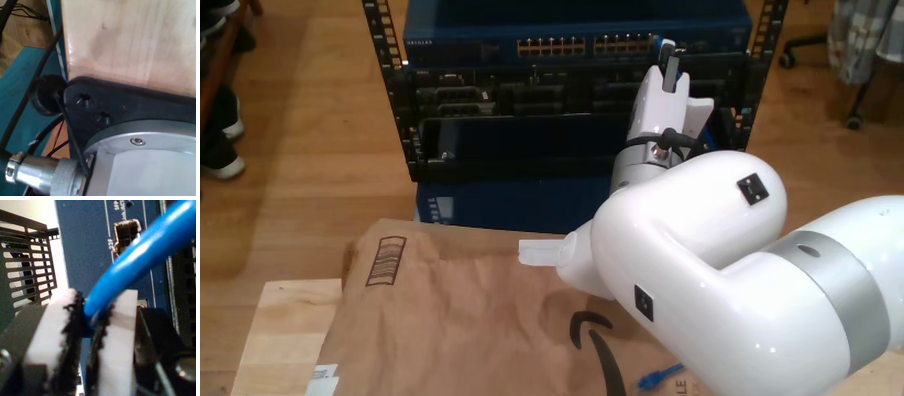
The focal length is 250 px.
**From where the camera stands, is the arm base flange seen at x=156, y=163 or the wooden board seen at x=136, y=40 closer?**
the wooden board

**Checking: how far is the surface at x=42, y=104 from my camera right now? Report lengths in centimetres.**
14.5 centimetres

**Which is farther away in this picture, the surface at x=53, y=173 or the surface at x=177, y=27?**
the surface at x=53, y=173

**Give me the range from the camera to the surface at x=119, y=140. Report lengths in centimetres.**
14.2 centimetres

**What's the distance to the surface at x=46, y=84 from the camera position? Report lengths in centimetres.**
14.6 centimetres

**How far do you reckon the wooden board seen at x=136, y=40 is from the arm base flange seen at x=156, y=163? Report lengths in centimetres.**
6.6 centimetres

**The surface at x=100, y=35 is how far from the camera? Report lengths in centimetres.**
11.0 centimetres

